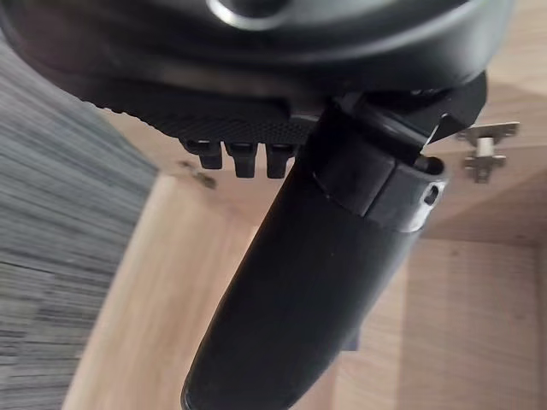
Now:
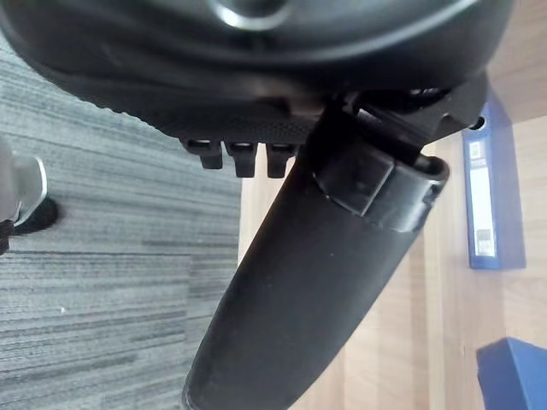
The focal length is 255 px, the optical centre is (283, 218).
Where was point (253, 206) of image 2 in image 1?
[144, 238]
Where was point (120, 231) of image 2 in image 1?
out of view
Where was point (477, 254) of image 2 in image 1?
hidden
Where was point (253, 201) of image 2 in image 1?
[146, 233]
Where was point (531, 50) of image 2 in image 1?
hidden
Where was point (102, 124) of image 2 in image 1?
[3, 120]
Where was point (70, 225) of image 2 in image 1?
out of view
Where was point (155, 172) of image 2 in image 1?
[43, 181]
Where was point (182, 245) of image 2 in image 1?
[46, 261]
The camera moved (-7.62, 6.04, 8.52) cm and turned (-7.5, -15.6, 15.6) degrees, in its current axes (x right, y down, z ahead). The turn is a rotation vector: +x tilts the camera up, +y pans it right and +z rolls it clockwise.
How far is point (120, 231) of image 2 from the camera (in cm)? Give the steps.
Match in image 1: out of view, so can't triangulate
Depth ~ 50.7 cm
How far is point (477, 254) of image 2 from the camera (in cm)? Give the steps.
Match in image 1: hidden, so can't triangulate
Depth ~ 38.8 cm
